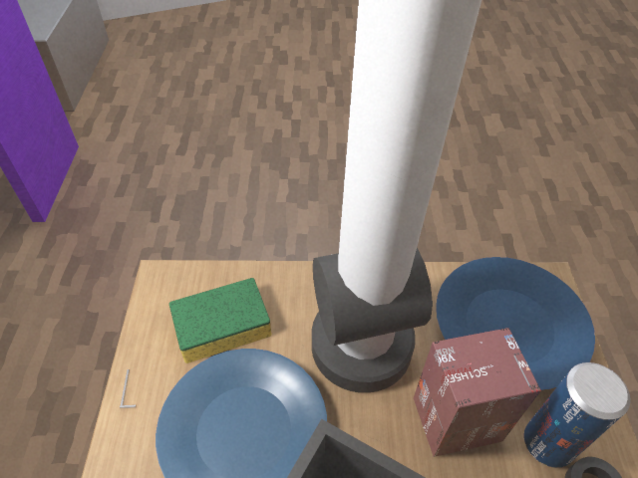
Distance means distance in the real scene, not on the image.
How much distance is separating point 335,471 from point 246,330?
8.36 inches

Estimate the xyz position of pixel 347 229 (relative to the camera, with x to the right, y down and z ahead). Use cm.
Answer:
(2.4, -0.8, 45.0)

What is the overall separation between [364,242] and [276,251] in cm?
128.3

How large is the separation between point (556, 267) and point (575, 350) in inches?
5.33

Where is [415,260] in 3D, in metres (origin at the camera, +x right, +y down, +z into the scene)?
(0.094, 0.021, 0.522)

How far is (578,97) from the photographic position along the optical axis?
7.504 ft

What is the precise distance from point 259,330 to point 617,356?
1260mm

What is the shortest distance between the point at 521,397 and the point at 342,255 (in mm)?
204

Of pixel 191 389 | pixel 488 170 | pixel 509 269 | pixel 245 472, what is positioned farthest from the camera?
pixel 488 170

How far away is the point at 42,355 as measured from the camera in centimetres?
146.2

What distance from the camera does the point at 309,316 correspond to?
0.667 metres

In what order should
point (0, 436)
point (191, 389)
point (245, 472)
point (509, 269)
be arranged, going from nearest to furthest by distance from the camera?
point (245, 472)
point (191, 389)
point (509, 269)
point (0, 436)

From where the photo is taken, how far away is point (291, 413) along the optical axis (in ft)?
1.902

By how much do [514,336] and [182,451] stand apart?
1.320 feet

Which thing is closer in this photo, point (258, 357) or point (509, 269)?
point (258, 357)

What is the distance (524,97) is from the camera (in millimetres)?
2282

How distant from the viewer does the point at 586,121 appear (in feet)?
7.133

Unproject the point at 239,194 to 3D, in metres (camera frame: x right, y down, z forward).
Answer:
(-0.278, -0.156, 1.876)

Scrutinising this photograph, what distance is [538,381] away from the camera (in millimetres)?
595

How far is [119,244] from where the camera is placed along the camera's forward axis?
67.77 inches

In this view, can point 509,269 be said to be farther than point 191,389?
Yes

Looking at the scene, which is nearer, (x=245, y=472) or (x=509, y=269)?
(x=245, y=472)

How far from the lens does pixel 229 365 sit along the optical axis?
1.985 feet
